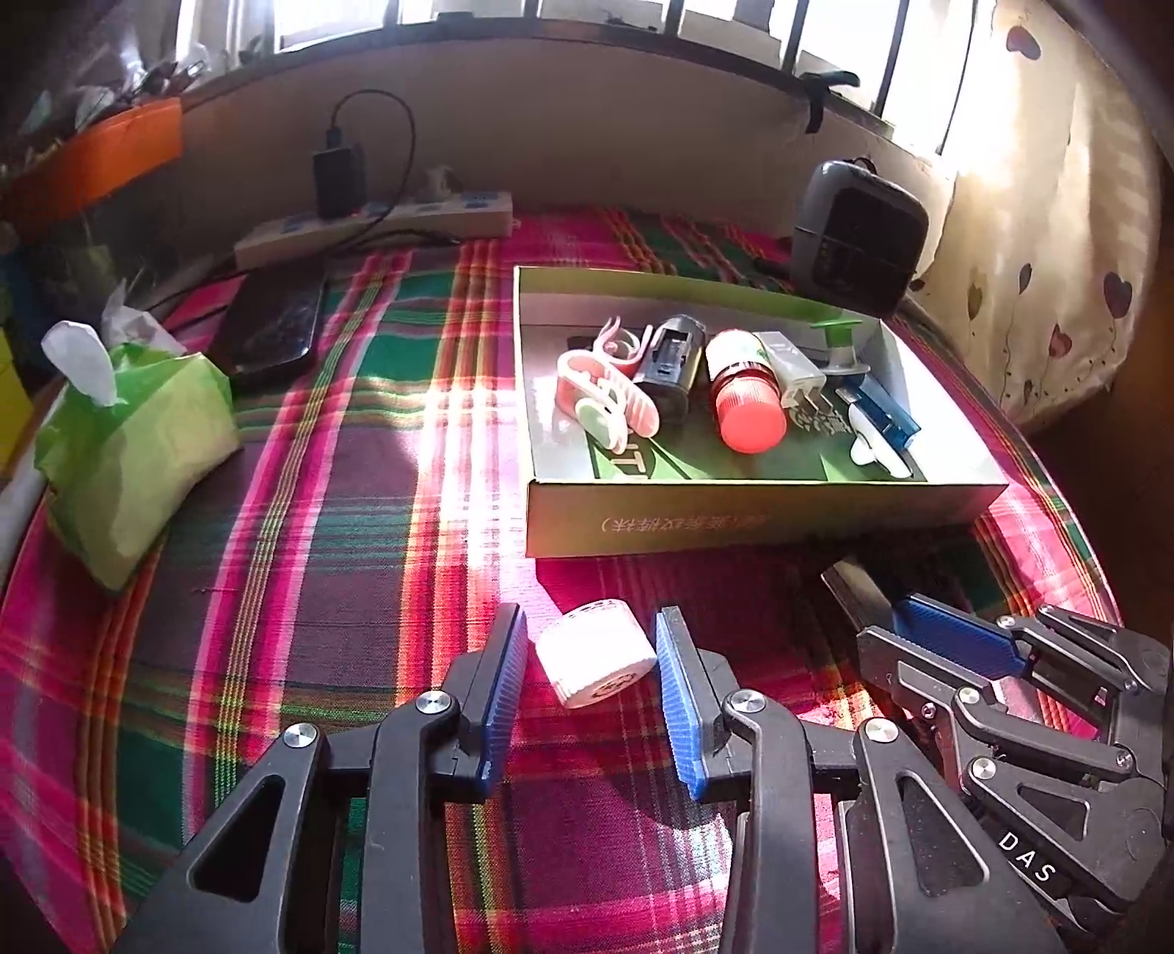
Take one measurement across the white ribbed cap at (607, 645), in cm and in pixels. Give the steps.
Physical span ≈ 2.6 cm
Edge pixels: (546, 676), (642, 628)
Span in pixels = √((642 - 546)² + (676 - 628)²) = 107 px
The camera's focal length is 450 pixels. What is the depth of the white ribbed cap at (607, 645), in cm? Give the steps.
Depth = focal length · physical span / span in pixels = 450 · 2.6 / 107 = 10.9 cm
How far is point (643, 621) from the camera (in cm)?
13.4
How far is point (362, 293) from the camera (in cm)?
24.4
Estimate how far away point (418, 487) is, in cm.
15.4
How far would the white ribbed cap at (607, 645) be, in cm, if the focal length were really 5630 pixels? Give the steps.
Depth = focal length · physical span / span in pixels = 5630 · 2.6 / 107 = 136.8 cm
